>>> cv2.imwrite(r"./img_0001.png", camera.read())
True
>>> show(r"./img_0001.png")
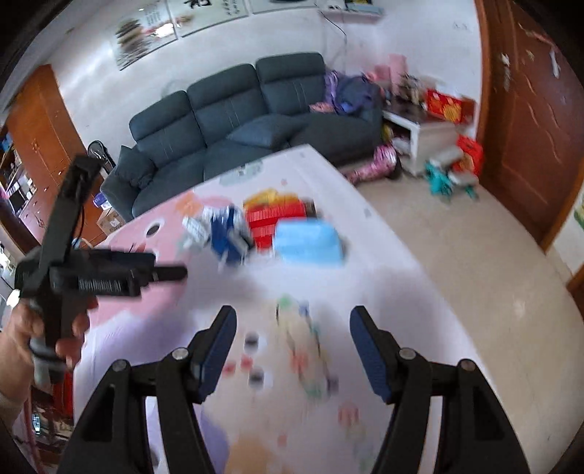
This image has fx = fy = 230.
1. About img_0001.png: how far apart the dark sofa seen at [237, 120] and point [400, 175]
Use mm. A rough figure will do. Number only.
1305
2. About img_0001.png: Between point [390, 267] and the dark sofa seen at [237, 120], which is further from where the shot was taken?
dark sofa seen at [237, 120]
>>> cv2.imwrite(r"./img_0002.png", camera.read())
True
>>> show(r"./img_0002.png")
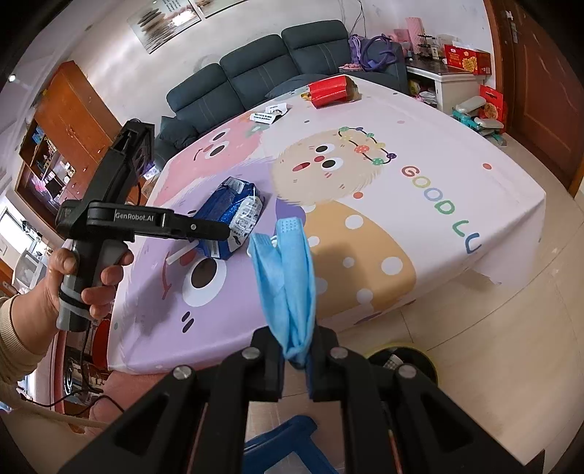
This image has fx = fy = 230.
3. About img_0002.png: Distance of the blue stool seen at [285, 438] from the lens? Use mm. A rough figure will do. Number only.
464
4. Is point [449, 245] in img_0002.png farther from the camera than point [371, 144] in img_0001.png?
no
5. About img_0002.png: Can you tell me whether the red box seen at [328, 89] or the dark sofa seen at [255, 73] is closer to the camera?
red box
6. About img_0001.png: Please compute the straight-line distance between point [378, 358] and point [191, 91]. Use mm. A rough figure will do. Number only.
1976
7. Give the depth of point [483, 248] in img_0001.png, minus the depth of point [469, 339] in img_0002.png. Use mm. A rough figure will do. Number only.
373
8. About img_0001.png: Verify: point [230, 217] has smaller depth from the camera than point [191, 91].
yes
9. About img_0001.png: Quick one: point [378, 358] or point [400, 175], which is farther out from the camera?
point [400, 175]
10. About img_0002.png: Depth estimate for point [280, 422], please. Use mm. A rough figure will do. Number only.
642
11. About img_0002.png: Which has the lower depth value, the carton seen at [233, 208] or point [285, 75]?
carton seen at [233, 208]
